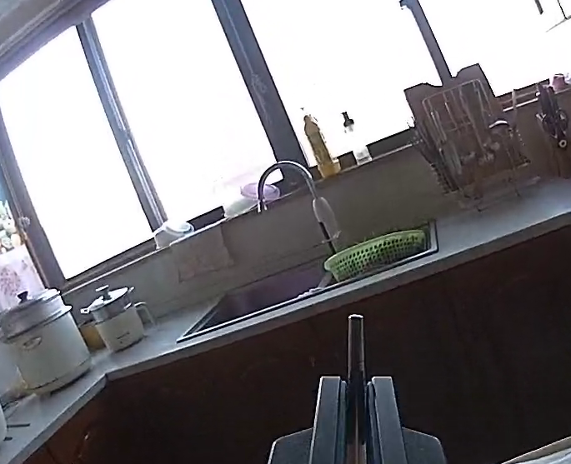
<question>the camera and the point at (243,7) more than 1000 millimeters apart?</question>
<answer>yes</answer>
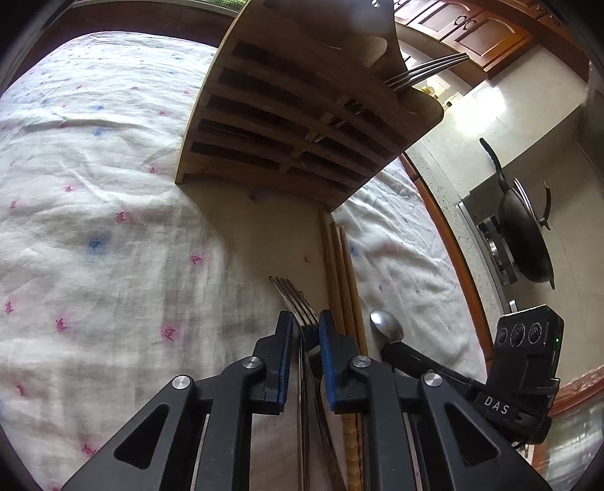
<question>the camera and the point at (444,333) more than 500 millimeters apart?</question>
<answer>no</answer>
